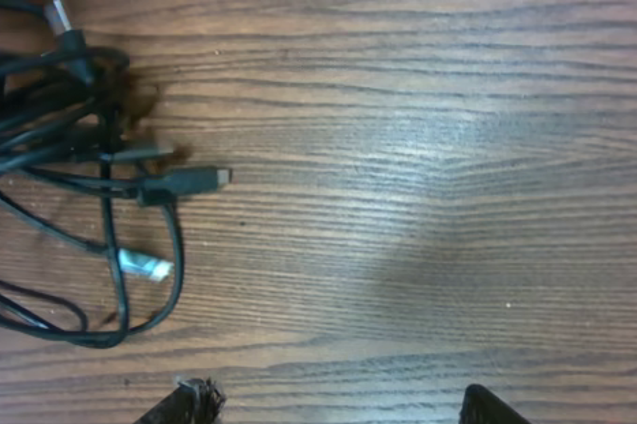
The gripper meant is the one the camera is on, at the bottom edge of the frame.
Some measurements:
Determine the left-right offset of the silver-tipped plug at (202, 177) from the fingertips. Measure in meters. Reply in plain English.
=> That's 0.075 meters left.
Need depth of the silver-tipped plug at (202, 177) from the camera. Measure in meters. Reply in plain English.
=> Maybe 0.231 meters.
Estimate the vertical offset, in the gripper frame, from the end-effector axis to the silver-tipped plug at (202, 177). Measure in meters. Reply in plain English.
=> Nudge it 0.006 meters up.
